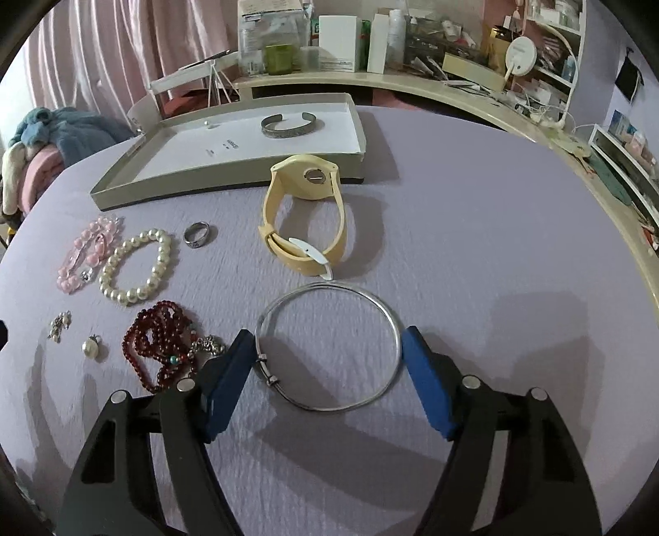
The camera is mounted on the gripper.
From where the picture was taken, pixel (442, 272) is about 14.7 cm away.
The Euclidean distance from pixel (392, 221) to the purple tablecloth at (474, 248) measures 6.3 cm.
In camera coordinates, the purple tablecloth at (474, 248) has a depth of 15.8 cm.
Seen from the camera, pixel (480, 235) lies at a depth of 16.6 cm.
